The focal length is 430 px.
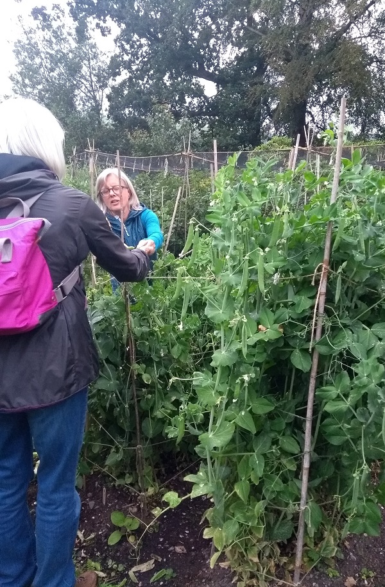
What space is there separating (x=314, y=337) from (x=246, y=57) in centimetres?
2255

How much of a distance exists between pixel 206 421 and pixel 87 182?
8432 millimetres

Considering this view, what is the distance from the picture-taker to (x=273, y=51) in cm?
1719

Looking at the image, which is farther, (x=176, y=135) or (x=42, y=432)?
(x=176, y=135)

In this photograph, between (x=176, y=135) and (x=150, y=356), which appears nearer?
(x=150, y=356)

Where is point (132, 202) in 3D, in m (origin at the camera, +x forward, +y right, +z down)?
(2.79, -0.39, -0.60)

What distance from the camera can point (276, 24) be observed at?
17.2m

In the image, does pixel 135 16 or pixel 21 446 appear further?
pixel 135 16

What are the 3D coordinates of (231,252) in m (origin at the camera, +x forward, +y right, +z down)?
(1.35, 0.13, -0.13)

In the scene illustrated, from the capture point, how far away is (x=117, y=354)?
2.02 metres

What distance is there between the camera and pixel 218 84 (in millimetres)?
21766

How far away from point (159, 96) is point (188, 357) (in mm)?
22246

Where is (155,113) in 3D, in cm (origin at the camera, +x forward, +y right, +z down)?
(1872, -162, -791)

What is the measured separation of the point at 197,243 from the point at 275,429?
730 millimetres

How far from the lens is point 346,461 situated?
4.78ft

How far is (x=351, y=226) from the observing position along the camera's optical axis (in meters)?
1.41

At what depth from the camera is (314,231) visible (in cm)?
142

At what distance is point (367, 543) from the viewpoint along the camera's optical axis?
1890 millimetres

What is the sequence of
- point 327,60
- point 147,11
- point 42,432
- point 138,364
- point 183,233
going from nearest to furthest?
1. point 42,432
2. point 138,364
3. point 183,233
4. point 327,60
5. point 147,11

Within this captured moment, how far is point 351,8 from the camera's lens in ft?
49.4

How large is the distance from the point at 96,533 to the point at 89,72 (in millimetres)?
26098

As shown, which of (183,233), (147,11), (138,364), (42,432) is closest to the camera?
(42,432)

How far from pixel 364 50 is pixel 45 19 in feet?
57.7
